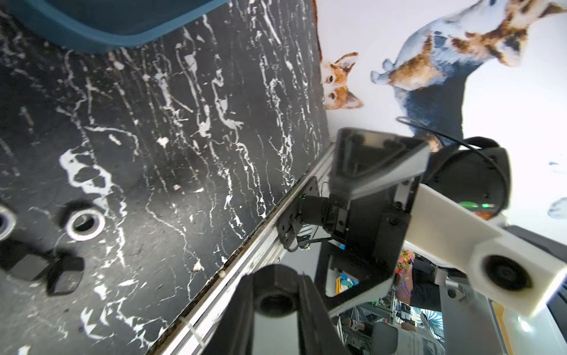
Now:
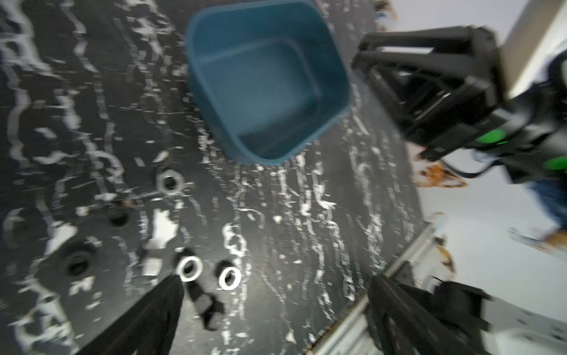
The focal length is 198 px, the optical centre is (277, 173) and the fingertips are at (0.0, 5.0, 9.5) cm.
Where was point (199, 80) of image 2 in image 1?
out of view
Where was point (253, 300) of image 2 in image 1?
[138, 242]
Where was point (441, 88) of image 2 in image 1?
out of view
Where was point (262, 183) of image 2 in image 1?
[125, 90]
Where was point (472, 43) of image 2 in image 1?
out of view
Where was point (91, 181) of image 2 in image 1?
out of view
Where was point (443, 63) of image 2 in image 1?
out of view
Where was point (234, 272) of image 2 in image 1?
[93, 215]
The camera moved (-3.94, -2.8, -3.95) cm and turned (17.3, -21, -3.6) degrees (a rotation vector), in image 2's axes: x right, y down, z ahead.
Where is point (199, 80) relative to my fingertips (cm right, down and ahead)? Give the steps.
Same point in image 1: out of view, so can't triangulate
Estimated depth ≈ 18.0 cm
Right of the camera ≈ -7.1 cm
Down from the camera ≈ -7.9 cm
From the fingertips = (right, down, depth) − fingertips = (-7.1, -7.9, 18.0) − (0.0, 5.0, 9.5) = (-7.1, -12.9, 8.5) cm
Would closing now pinch that exact spot? no
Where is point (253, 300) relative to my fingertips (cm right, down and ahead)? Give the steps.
Same point in image 1: (138, 242)
Lens distortion: small
Corrected for the turn = (138, 242) rotated by (-17.3, 21, 3.6) degrees = (211, 292)
Parallax in x = 211 − 253 = -42 px
Pixels from centre = 211 − 277 = -66 px
Depth = (focal length × move right − pixels from centre × move ahead) / parallax = (198 × (-3.94) − (-66) × (-3.95)) / (-42) = (-780.12 − 260.7) / (-42) = -1040.82 / (-42) = 24.8 cm
Right of the camera ≈ -3.0 cm
Down from the camera ≈ 14.8 cm
From the fingertips = (right, down, depth) − fingertips = (-3.0, 14.8, 24.8) − (0.0, 5.0, 9.5) = (-3.0, 9.8, 15.3) cm
Would closing now pinch that exact spot? no
